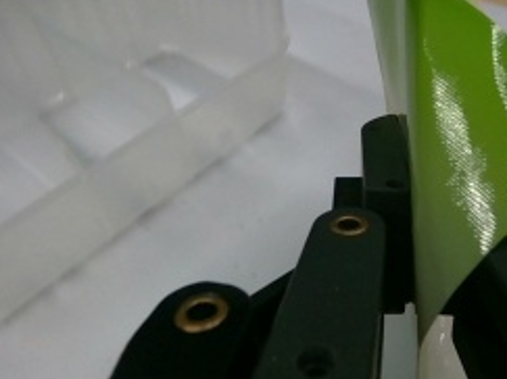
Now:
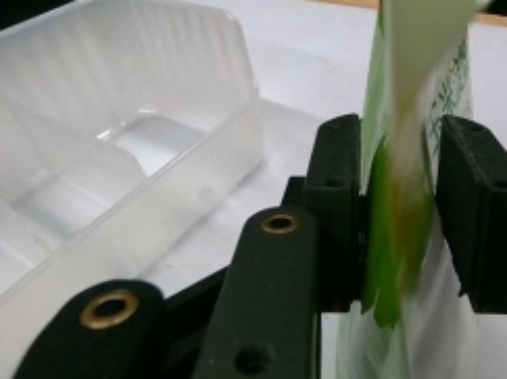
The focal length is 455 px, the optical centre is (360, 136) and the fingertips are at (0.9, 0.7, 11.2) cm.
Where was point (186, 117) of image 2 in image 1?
[208, 60]
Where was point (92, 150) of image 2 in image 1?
[118, 79]
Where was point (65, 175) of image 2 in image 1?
[84, 101]
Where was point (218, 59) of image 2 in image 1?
[249, 5]
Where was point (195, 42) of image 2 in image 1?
out of view
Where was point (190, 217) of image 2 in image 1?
[208, 157]
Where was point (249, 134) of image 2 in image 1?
[272, 85]
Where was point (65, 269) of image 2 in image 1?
[92, 191]
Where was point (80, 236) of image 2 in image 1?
[102, 162]
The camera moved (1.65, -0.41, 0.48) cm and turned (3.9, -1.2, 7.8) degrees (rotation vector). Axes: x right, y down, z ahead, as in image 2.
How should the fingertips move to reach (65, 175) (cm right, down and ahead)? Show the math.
In image 1: (84, 101)
Lens distortion: small
Corrected for the turn = (84, 101) rotated by (-3.9, 1.2, -7.8) degrees = (97, 169)
Shift in x = 97 - 65 = 32 px
Pixels from centre = 97 - 360 = -263 px
Depth = (focal length * move right - pixels from centre * move ahead) / shift = (455 * 1.65 - (-263) * 0.48) / 32 = (750.75 - (-126.24)) / 32 = 876.99 / 32 = 27.4 cm
Right of the camera = (x - centre x) * depth / focal length = (65 - 360) * 27.4 / 455 = -17.8 cm
Down from the camera = (y - centre y) * depth / focal length = (175 - 136) * 27.4 / 455 = 2.3 cm
From the fingertips = (right, down, depth) - fingertips = (-17.8, 2.3, 27.4) - (0.9, 0.7, 11.2) = (-18.7, 1.6, 16.2) cm
Is that point where the fingertips would close? no
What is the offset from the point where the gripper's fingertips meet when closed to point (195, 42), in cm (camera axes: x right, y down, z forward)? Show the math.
In image 1: out of view, so can't triangulate
Depth by eye: about 28.1 cm
Right of the camera = (x - centre x) * depth / focal length = (195 - 360) * 28.1 / 455 = -10.2 cm
Down from the camera = (y - centre y) * depth / focal length = (42 - 136) * 28.1 / 455 = -5.8 cm
From the fingertips = (right, down, depth) - fingertips = (-10.2, -5.8, 28.1) - (0.9, 0.7, 11.2) = (-11.1, -6.5, 16.9) cm
Is that point where the fingertips would close? no
